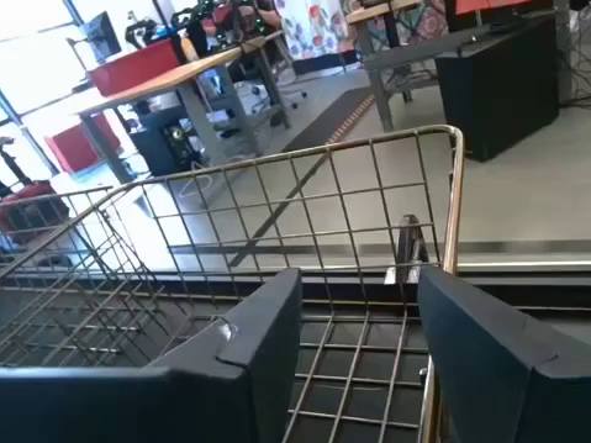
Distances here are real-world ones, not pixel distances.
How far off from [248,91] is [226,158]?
824 mm

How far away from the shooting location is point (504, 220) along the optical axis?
5.329 ft

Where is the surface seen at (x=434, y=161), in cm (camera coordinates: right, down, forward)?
(80.5, -34.9, 223.9)

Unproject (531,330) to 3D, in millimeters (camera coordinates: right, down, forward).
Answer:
(41, 19, 66)

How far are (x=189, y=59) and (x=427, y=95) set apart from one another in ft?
6.179

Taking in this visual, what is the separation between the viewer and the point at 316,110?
4.005 metres

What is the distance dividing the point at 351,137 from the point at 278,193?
0.805 metres

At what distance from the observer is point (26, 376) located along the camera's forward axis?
3.5 cm

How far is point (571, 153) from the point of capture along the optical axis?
1.837m

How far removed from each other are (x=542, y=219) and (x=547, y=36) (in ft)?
3.433

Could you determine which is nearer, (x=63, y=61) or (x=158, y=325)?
(x=158, y=325)

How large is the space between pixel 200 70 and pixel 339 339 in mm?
2433

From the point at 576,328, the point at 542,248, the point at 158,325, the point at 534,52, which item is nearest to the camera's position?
the point at 576,328

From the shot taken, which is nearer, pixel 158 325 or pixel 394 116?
pixel 158 325

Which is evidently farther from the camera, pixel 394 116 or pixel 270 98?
pixel 270 98

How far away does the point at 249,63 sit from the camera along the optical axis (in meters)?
3.534

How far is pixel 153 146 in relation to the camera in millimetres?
3387

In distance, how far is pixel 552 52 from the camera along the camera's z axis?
1.968 meters

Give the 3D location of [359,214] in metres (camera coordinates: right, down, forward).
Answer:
(0.338, -0.039, 2.071)

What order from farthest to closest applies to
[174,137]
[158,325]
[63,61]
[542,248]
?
[63,61], [174,137], [542,248], [158,325]

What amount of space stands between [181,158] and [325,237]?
1.918 m

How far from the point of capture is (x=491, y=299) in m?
0.080

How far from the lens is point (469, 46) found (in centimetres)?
190.7
